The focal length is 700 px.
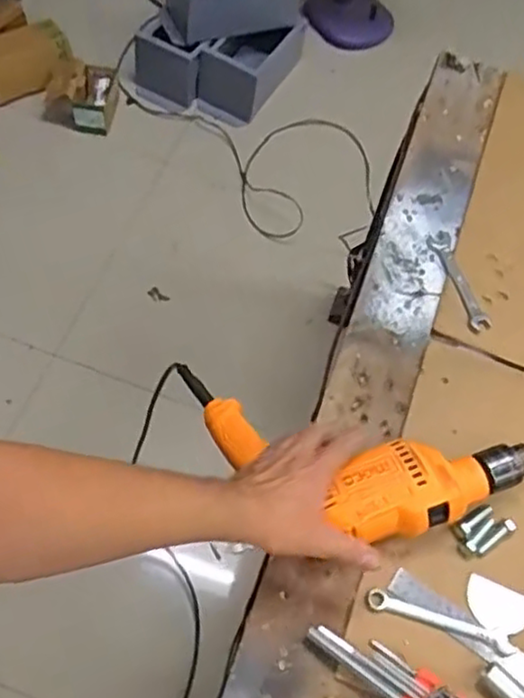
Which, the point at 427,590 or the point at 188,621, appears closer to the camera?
the point at 427,590

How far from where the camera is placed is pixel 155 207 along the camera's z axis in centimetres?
159.4

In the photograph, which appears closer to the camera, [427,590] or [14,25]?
[427,590]

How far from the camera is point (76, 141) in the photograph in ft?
5.437

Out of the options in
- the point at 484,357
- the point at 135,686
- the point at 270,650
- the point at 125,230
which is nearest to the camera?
the point at 270,650

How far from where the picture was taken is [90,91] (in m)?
1.627

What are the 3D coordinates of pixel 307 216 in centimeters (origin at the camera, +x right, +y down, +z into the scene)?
(10.1, -29.0, 156.1)

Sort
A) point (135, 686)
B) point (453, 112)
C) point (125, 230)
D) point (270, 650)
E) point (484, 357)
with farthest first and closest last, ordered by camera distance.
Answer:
point (125, 230)
point (135, 686)
point (453, 112)
point (484, 357)
point (270, 650)

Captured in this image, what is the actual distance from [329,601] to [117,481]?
27.8 cm

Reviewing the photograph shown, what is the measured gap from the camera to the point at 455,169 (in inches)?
35.45

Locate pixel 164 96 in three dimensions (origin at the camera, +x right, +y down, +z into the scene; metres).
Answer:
(-0.235, -0.604, 1.707)

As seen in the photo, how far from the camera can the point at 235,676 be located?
58.6cm

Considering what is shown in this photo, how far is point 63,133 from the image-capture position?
1.630m

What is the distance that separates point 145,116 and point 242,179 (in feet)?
0.937

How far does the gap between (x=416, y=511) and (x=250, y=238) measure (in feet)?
3.441

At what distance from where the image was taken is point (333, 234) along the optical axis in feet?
5.027

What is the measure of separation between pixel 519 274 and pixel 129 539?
577 millimetres

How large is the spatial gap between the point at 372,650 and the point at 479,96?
73.5 centimetres

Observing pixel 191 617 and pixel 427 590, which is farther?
pixel 191 617

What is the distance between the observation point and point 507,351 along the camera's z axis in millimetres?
776

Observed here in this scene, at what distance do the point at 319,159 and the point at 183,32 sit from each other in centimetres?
41.3

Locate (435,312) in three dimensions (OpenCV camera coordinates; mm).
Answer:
(194, -40, 791)

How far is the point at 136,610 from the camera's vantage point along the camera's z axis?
1.185m
